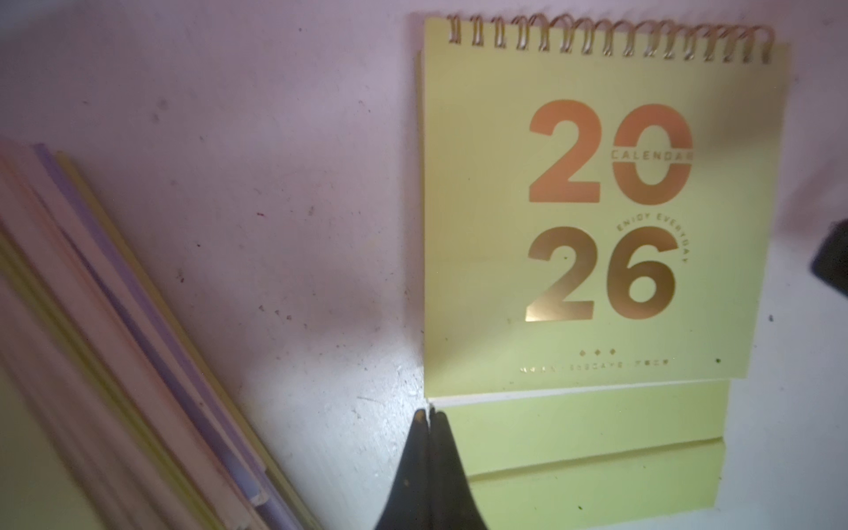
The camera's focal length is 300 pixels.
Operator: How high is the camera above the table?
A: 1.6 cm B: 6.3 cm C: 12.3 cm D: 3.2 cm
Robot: C
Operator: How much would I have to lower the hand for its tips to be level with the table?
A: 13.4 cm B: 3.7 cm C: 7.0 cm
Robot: B
